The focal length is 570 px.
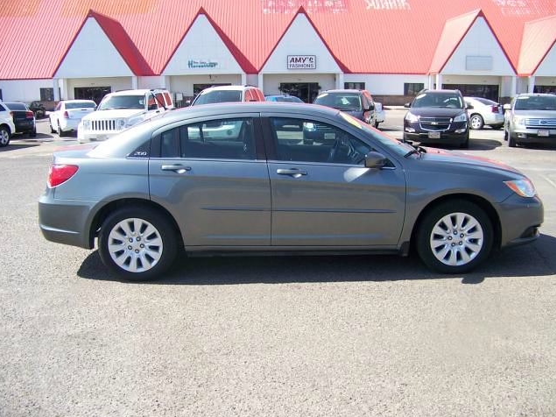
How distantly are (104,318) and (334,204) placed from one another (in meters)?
2.31

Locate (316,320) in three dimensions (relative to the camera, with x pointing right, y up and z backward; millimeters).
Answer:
(312, -905, -4655)

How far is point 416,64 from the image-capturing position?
46214 millimetres

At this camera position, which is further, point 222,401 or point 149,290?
point 149,290

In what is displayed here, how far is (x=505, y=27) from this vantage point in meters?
48.3

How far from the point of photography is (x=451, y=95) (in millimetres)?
18979

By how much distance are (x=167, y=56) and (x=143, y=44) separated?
310cm

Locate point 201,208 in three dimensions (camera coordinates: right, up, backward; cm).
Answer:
(-73, 0, -551)

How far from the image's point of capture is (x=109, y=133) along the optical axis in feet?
53.2

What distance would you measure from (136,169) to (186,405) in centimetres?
274

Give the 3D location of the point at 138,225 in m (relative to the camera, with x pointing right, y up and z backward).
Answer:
(-1.35, -0.16, -5.55)

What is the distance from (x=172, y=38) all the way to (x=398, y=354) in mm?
45736

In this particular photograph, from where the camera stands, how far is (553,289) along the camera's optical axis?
5.27 meters

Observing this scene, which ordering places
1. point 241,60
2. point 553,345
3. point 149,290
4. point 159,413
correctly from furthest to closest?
point 241,60, point 149,290, point 553,345, point 159,413

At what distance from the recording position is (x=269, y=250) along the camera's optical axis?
5.60 meters

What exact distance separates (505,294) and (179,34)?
44.9m

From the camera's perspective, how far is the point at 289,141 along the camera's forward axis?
5.68 m

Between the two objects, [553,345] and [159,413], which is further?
[553,345]

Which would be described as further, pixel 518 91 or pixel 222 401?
pixel 518 91

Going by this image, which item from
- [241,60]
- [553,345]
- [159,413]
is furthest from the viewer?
[241,60]

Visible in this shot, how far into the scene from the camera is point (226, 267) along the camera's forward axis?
6046mm

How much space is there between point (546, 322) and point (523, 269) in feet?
4.56

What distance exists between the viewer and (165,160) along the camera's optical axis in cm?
558
